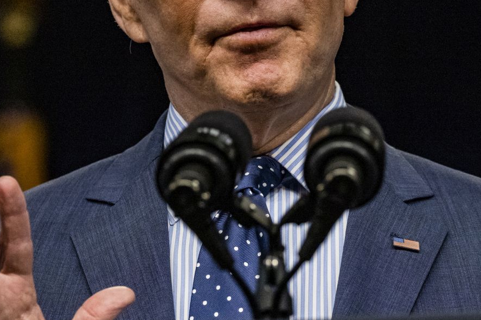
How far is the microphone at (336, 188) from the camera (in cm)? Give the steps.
Edges: (323, 116), (314, 254)
Physical span across the line of sight: about 8.8 cm
Apparent span = sqrt((323 - 314)^2 + (254 - 116)^2) = 138 px
Focal length: about 8600 px
Distance from the camera = focal length * physical span / apparent span = 8600 * 8.8 / 138 = 548.4 cm
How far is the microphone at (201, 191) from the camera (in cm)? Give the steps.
Edges: (239, 118), (215, 262)
Physical span across the line of sight: about 9.3 cm
Apparent span = sqrt((239 - 215)^2 + (262 - 118)^2) = 146 px
Distance from the camera = focal length * physical span / apparent span = 8600 * 9.3 / 146 = 547.8 cm
